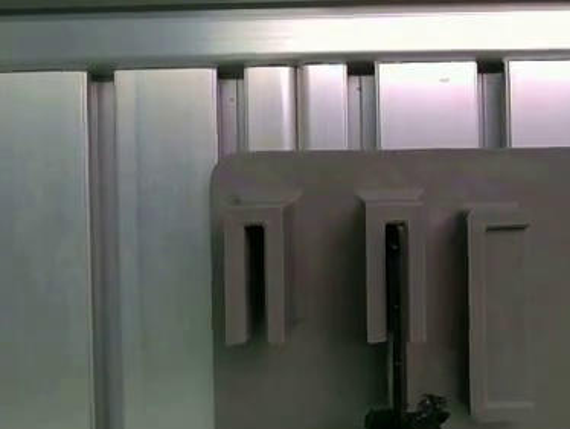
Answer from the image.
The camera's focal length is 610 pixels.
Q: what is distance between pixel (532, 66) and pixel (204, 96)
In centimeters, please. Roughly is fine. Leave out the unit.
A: 10
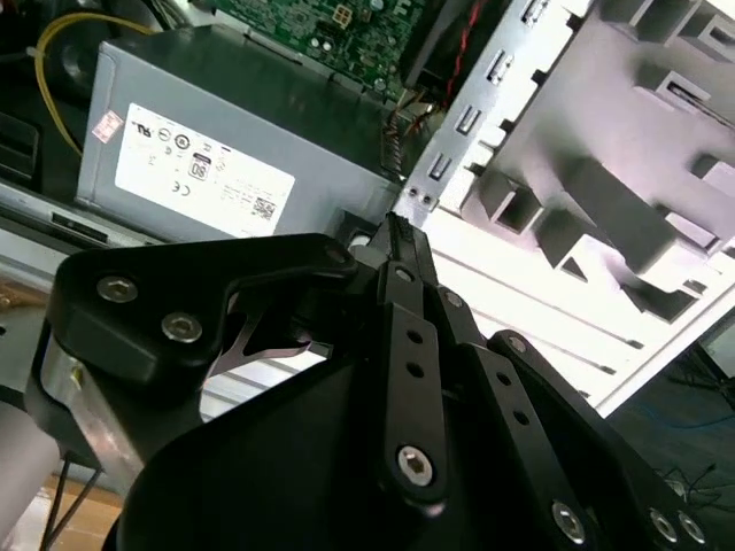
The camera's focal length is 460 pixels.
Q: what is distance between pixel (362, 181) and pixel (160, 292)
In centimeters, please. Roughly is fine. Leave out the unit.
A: 14
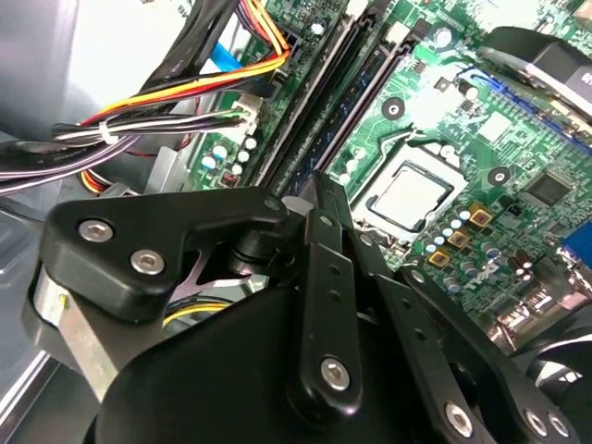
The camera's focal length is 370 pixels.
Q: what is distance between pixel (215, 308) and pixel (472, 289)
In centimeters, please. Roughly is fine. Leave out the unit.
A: 18
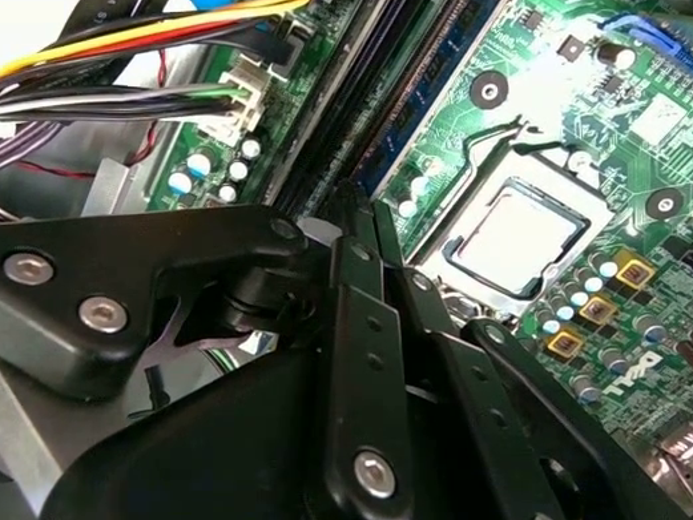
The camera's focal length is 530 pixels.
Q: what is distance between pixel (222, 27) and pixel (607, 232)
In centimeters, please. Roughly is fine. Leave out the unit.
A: 15
